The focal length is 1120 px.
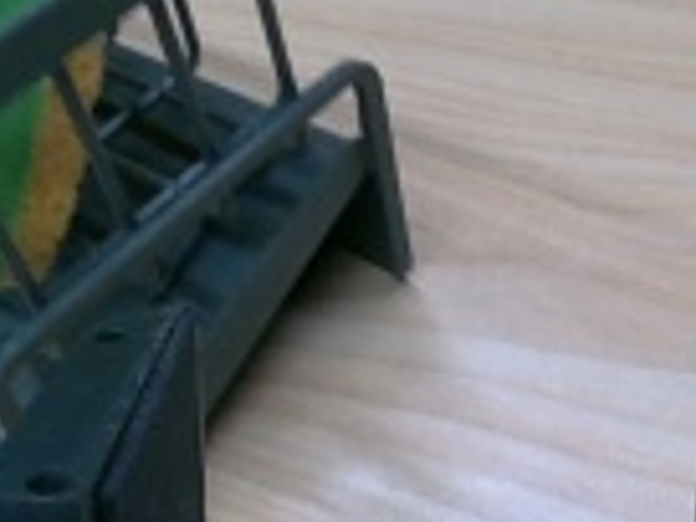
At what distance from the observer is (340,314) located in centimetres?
24.4

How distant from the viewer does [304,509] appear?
0.211 m

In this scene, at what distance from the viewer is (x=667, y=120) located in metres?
0.270

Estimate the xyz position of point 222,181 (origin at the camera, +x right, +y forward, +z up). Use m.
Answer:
(-0.021, 0.188, 0.013)

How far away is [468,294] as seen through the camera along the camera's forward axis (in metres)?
0.242

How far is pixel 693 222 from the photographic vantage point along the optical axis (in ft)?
0.804

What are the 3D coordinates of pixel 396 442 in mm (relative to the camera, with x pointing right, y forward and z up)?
(10, 218, -36)

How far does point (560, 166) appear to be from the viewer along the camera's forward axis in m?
0.265

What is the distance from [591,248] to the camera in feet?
0.803

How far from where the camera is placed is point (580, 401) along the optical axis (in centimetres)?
21.7

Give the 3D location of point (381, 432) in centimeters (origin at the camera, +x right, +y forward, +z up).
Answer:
(0.7, 22.0, -3.5)

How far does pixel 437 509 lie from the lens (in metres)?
0.206

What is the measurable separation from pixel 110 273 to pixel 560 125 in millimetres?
136
